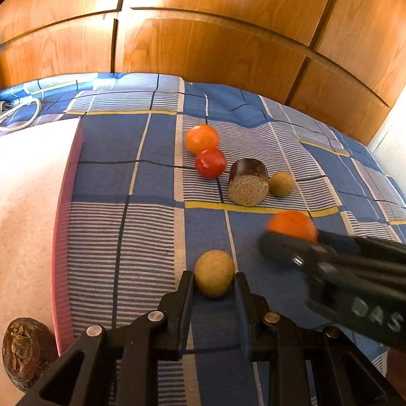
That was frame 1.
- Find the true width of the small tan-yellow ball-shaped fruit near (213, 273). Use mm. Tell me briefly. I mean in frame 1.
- Looks like 24 millimetres.
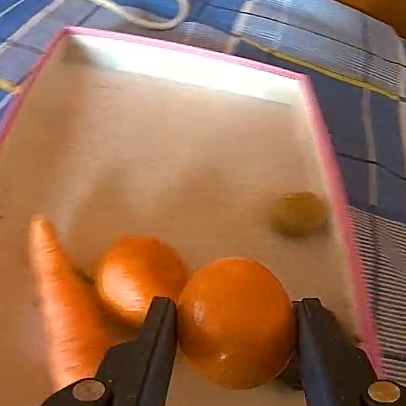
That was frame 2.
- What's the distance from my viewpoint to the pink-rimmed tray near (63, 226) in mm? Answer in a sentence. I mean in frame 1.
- It's roughly 106 millimetres from the lens.
